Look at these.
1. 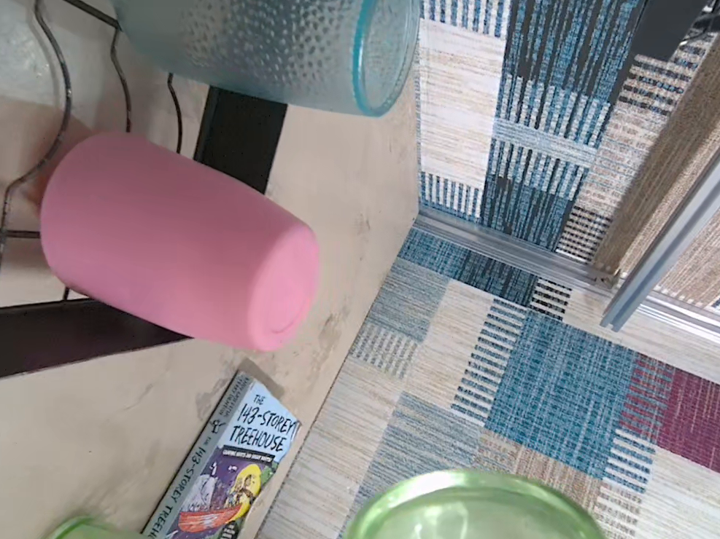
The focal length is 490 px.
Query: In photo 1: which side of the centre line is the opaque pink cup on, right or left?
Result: left
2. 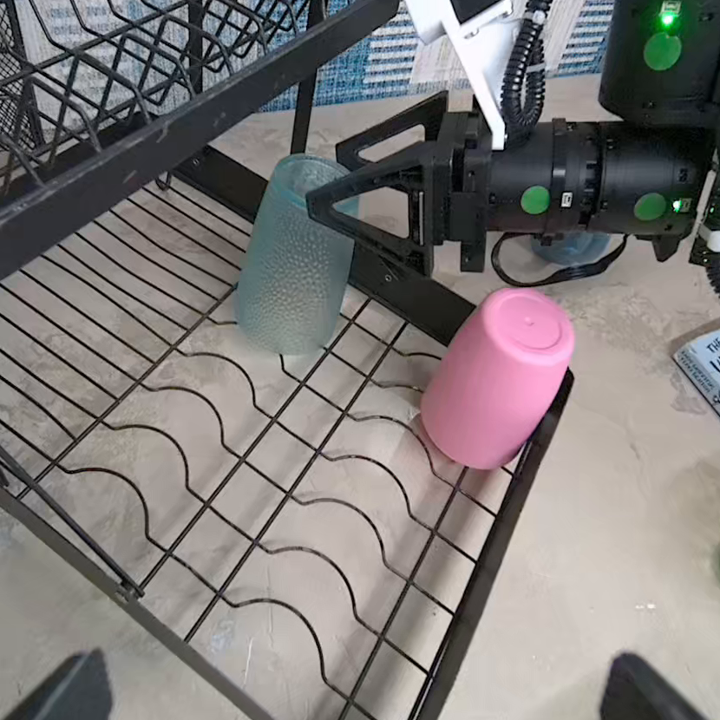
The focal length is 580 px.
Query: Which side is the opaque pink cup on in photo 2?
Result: right
